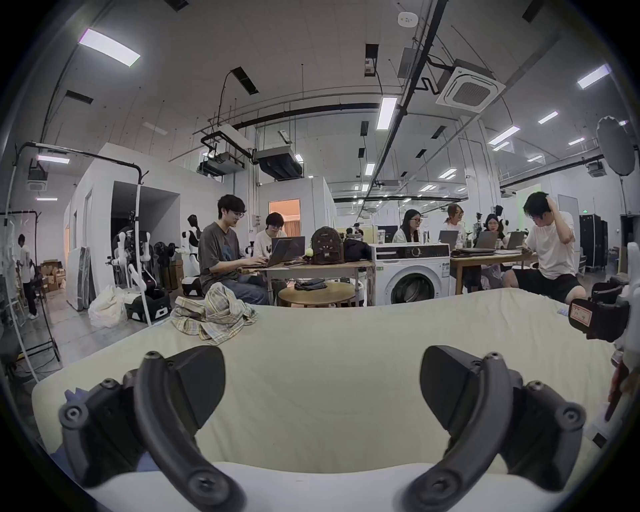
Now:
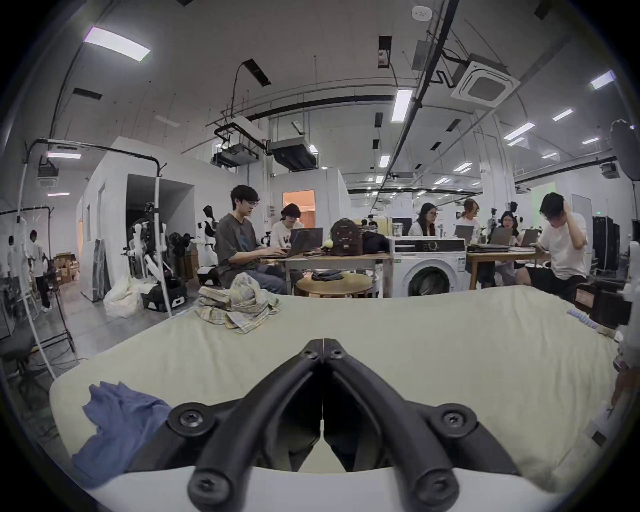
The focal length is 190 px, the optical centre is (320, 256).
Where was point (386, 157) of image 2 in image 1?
[371, 165]
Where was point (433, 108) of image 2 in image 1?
[418, 116]
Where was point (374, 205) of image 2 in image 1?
[360, 213]
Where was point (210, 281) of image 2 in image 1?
[194, 291]
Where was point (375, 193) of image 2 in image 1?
[361, 201]
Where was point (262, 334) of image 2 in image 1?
[235, 345]
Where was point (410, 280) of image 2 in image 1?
[393, 287]
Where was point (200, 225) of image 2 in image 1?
[184, 234]
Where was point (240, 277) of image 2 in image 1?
[215, 287]
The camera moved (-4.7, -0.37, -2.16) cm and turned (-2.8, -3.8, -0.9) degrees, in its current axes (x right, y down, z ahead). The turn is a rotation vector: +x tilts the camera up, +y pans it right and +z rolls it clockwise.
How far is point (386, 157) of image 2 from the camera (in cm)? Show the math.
In image 1: (371, 165)
Lens distortion: too large to triangulate
Depth by eye: about 588.6 cm
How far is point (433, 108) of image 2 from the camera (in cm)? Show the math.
In image 1: (418, 116)
Lens distortion: too large to triangulate
Depth by eye: about 418.6 cm
